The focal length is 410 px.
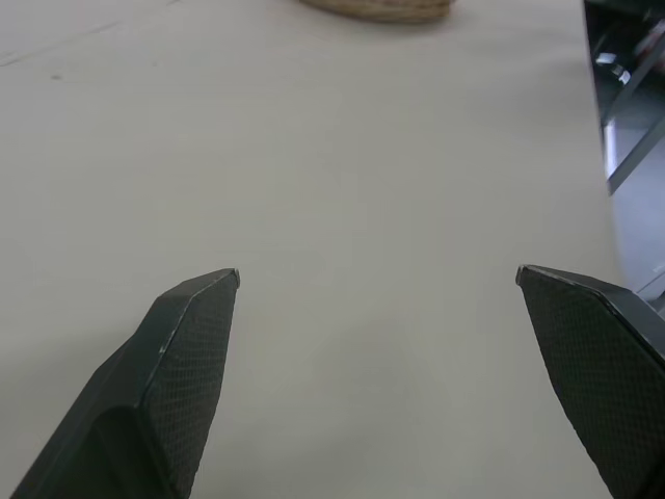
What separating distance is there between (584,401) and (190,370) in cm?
7.2

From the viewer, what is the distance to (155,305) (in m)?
0.073

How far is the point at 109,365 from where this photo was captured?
0.062 meters

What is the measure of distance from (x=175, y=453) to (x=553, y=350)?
76 mm

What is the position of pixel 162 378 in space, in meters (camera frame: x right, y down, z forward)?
(-0.025, 0.019, 0.061)

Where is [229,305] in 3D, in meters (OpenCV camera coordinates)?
(-0.024, 0.013, 0.095)

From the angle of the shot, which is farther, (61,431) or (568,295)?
(568,295)

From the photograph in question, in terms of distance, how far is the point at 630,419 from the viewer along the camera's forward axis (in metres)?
0.064

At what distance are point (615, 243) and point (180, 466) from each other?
25.8 cm

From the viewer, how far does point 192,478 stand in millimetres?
71

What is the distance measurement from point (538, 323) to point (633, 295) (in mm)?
23

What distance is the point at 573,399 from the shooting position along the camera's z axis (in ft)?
0.261

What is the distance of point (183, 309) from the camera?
0.071 metres

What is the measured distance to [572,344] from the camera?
0.080 metres

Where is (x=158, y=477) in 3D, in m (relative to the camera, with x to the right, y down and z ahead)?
(-0.026, 0.034, 0.061)

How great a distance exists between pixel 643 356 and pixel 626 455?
0.018 m

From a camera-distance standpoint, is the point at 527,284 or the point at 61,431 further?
the point at 527,284

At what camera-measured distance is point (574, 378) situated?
0.260 ft

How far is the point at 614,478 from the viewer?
0.068m
